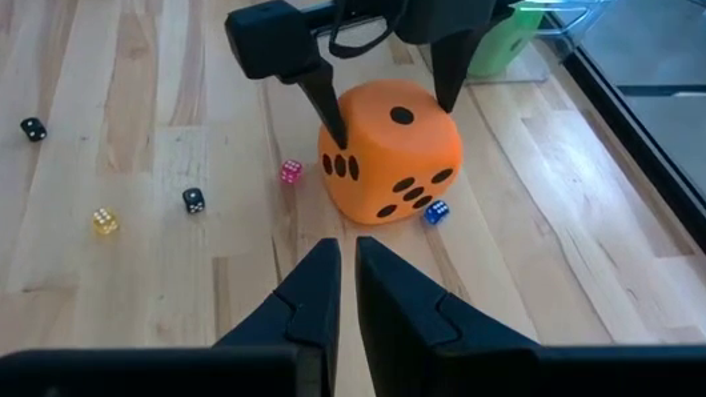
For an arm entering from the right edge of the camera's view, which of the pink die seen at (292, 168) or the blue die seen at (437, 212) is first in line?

the blue die

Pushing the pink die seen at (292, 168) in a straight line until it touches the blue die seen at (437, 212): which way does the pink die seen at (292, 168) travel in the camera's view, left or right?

right

